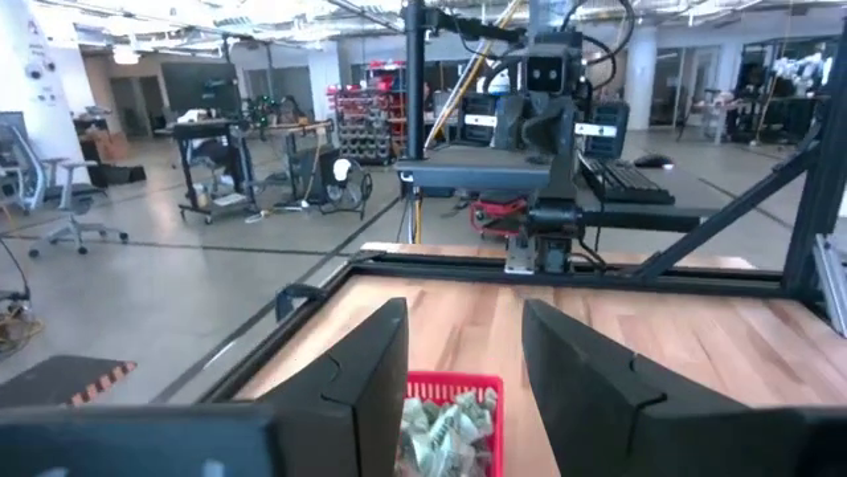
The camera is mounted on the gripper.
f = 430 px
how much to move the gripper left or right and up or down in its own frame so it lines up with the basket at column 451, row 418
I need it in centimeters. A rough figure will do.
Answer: You'd move 1 centimeter right and 21 centimeters down.
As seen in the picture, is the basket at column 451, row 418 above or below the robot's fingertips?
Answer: The basket at column 451, row 418 appears below the robot's fingertips in the picture.
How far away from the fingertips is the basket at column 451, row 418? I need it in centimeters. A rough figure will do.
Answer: The basket at column 451, row 418 is 28 centimeters away.
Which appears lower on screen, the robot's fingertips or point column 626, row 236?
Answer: In the picture, the robot's fingertips appear lower than point column 626, row 236.
